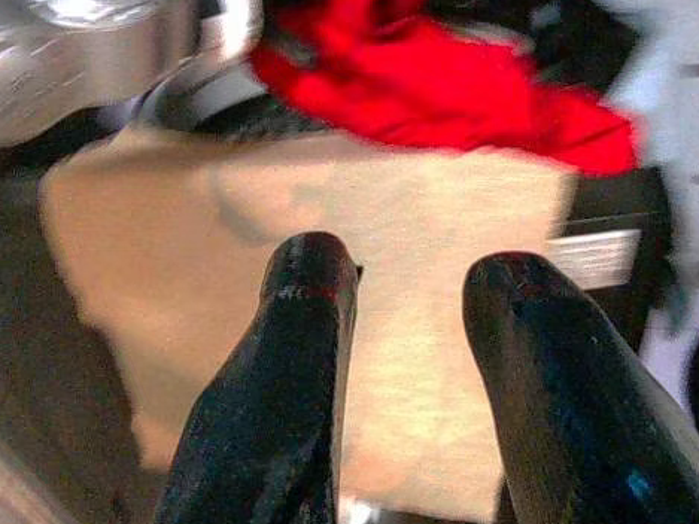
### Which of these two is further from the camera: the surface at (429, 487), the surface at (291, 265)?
surface at (429, 487)

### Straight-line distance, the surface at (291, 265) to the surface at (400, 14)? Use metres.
0.285

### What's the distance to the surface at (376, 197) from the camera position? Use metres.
0.351

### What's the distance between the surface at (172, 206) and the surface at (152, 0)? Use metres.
0.163

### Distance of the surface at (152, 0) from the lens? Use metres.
0.249

